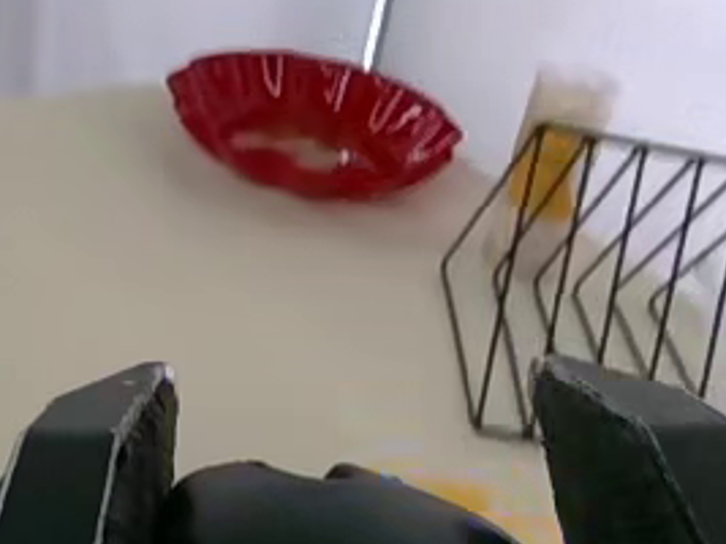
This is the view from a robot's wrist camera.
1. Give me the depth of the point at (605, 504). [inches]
Estimated at 3.3 inches.
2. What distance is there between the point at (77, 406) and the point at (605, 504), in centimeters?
They're about 4.2 centimeters apart.
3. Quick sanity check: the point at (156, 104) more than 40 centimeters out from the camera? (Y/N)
Y
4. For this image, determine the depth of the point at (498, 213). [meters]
Depth: 0.778 meters.
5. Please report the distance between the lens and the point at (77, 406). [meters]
It's roughly 0.082 meters from the lens.
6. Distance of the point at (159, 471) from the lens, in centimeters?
8.8 centimeters.
